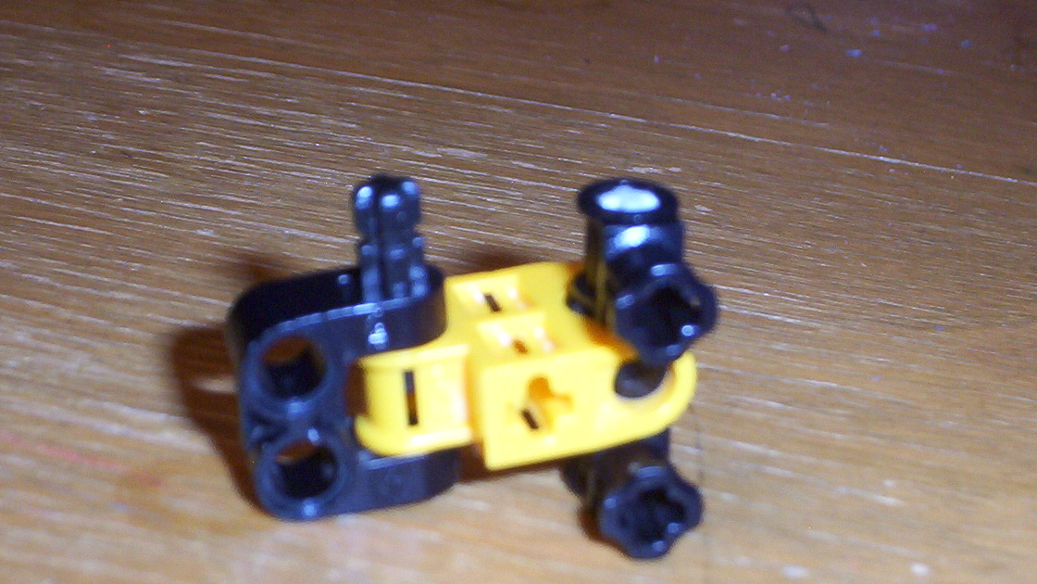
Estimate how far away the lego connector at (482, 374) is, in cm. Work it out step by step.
Edge pixels: (227, 319), (716, 319)
True span ≈ 3.6 cm
Span in the image = 716 - 227 = 489 px
Focal length ≈ 1990 px
Distance from the camera = focal length · true span / span in the image = 1990 · 3.6 / 489 = 14.7 cm
